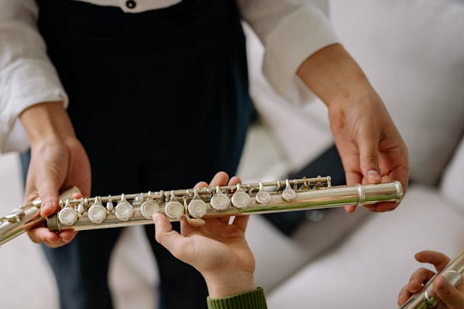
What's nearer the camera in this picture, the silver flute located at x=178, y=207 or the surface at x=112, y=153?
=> Of the silver flute located at x=178, y=207 and the surface at x=112, y=153, the camera is closer to the silver flute located at x=178, y=207.
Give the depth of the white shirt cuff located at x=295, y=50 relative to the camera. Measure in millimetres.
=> Judging by eye, the white shirt cuff located at x=295, y=50 is 699 mm from the camera.
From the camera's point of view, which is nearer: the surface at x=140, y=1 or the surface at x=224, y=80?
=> Comparing the surface at x=140, y=1 with the surface at x=224, y=80, the nearer to the camera is the surface at x=140, y=1.
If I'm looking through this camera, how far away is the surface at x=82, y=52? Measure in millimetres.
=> The surface at x=82, y=52 is at a depth of 694 mm.
